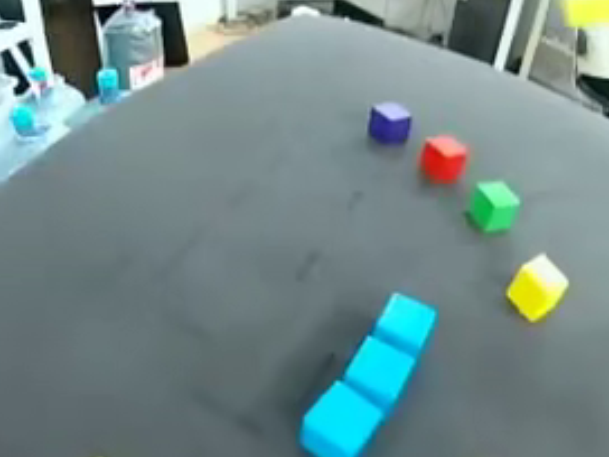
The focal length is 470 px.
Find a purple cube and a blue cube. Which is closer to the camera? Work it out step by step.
Purple cube: at (390, 119), depth ≈ 42.5 cm
Blue cube: at (341, 422), depth ≈ 22.8 cm
Depths: 22.8 < 42.5
Closer to the camera: blue cube
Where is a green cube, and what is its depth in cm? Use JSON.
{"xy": [495, 202], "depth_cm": 35.2}
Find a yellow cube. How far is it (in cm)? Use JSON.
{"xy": [540, 285], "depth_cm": 29.7}
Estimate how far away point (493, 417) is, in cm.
26.4
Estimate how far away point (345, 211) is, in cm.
37.5
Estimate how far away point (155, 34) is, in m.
1.753
